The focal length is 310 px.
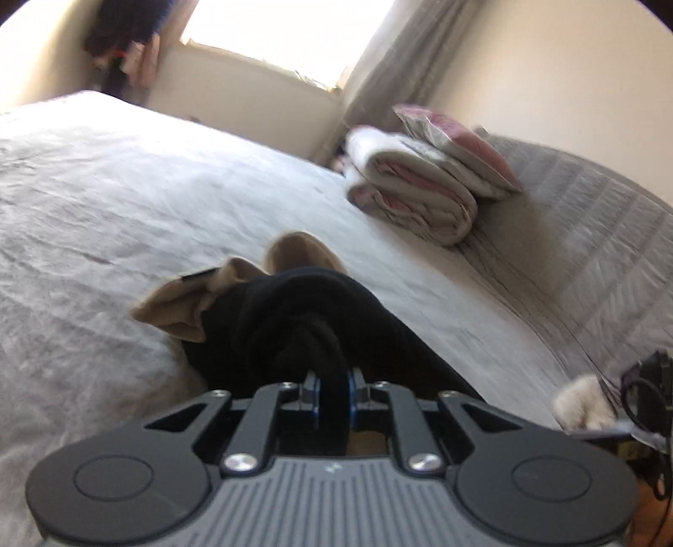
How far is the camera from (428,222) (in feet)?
3.701

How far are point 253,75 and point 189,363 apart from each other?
245.9 centimetres

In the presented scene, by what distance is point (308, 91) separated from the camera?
207.2 cm

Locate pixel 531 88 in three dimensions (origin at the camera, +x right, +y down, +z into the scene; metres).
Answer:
(1.074, -1.123, 1.159)

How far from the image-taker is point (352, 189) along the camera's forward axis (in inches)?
43.21

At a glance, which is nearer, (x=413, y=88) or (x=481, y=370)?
(x=481, y=370)

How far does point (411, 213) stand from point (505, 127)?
92.1cm

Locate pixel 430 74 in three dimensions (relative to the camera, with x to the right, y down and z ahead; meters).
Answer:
(0.798, -1.797, 1.997)

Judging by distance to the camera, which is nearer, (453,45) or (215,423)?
(215,423)

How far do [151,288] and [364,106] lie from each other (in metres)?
2.295

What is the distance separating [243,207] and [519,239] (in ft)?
3.112

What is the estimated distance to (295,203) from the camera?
2.606 ft

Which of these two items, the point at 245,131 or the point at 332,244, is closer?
the point at 332,244

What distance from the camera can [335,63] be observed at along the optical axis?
2069 millimetres

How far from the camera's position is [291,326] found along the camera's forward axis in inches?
6.39

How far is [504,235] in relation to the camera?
3.480ft

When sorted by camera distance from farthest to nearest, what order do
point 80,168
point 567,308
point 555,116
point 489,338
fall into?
point 555,116 → point 567,308 → point 489,338 → point 80,168

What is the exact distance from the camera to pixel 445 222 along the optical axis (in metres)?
1.125

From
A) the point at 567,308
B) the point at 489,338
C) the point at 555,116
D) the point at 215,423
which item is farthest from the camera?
the point at 555,116

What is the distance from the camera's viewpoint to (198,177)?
662 millimetres

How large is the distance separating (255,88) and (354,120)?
0.814 meters

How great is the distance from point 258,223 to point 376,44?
2282 millimetres

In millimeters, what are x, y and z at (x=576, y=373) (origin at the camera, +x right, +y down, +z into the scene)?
(643, 203, 626)
